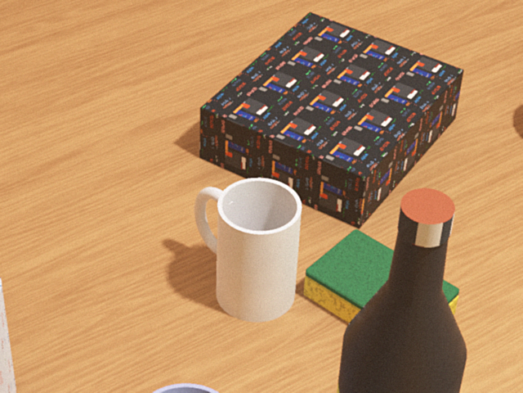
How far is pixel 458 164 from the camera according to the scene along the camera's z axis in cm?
119.9

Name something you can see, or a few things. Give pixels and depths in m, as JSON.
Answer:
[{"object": "mug", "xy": [253, 255], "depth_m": 0.989}]

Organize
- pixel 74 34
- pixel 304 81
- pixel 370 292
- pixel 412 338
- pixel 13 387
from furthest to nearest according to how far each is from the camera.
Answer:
pixel 74 34, pixel 304 81, pixel 370 292, pixel 13 387, pixel 412 338

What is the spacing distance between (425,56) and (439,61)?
0.015 metres

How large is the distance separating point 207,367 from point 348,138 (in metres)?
0.254

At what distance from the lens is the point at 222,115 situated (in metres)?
1.145

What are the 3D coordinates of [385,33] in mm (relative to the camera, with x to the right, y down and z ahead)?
(133, -175, 1362)

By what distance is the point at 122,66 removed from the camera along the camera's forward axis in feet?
4.260

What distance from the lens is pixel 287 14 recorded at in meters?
1.382

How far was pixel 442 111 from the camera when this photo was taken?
1.205 m

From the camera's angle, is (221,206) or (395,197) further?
(395,197)

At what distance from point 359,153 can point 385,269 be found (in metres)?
0.118

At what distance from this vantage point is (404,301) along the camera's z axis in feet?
2.386

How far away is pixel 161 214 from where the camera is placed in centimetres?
113.3

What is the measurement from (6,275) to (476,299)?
1.298 ft

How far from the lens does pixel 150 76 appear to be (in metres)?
1.288

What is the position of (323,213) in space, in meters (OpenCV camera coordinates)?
(0.055, 0.015, 1.141)
